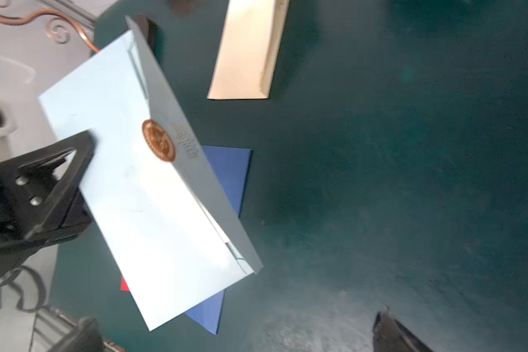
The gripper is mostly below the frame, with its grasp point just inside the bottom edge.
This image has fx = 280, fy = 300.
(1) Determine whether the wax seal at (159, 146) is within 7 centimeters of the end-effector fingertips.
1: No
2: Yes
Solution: 1
